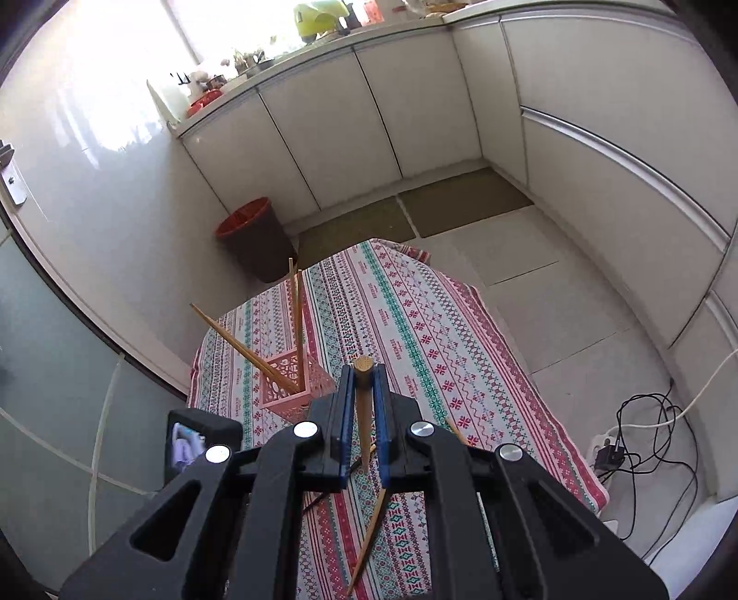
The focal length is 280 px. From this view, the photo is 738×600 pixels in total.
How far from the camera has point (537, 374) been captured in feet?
1.849

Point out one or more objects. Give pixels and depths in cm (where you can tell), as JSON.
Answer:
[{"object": "basket", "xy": [295, 383], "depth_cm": 39.5}, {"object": "wooden chopstick", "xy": [365, 411]}, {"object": "power strip", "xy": [598, 444]}]

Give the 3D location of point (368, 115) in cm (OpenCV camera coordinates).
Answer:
(1.6, -76.7, 96.9)

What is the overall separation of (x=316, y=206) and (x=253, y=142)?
426mm

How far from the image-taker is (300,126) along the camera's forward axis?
3.171ft

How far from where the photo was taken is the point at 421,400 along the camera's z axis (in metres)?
0.372

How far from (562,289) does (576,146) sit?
1.325ft

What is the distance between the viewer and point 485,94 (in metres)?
0.788

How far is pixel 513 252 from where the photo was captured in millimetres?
821

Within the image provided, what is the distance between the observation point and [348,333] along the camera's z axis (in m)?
0.498

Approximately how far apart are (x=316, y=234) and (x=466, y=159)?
2.626ft

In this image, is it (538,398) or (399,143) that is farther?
(399,143)

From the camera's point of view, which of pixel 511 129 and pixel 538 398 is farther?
pixel 511 129

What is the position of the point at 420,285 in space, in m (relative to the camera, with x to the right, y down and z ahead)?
(0.103, -0.037, 0.512)

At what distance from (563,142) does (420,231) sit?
634mm

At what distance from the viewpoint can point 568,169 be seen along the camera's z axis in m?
0.572

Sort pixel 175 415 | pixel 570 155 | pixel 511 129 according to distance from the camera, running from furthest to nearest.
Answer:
1. pixel 511 129
2. pixel 570 155
3. pixel 175 415

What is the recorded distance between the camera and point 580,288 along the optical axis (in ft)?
2.112
